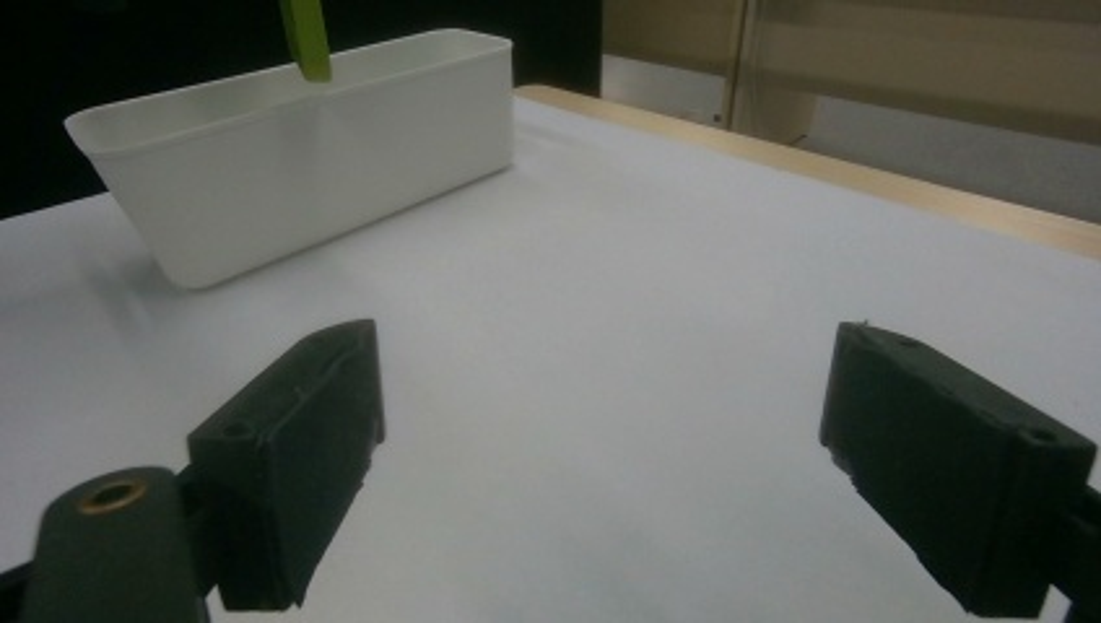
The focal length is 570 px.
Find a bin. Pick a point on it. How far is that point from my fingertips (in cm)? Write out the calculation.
Where the fingertips would meet: pixel (594, 343), depth ≈ 11.2 cm
Bin: pixel (299, 144), depth ≈ 33.8 cm
Forward = object depth − fingertip depth = 33.8 − 11.2 = 22.6 cm
Right of the fingertips ≈ -15.9 cm
Down from the fingertips ≈ -10.7 cm
Distance = √(forward² + right² + down²) = √(22.6² + (-15.9)² + (-10.7)²) = 29.6 cm
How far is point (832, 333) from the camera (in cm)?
28.2
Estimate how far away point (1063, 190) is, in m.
1.726
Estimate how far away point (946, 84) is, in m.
1.389
